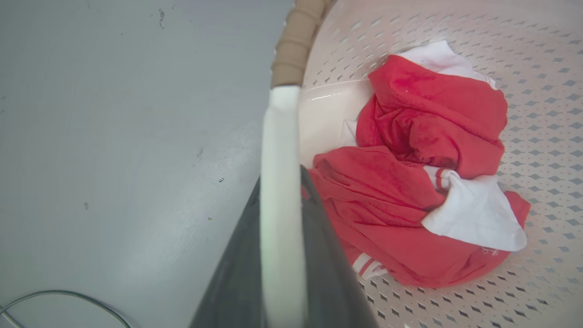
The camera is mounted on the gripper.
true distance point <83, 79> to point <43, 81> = 5.2 centimeters
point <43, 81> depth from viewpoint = 24.9 centimeters
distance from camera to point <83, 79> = 25.2 centimeters
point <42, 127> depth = 25.0 centimeters
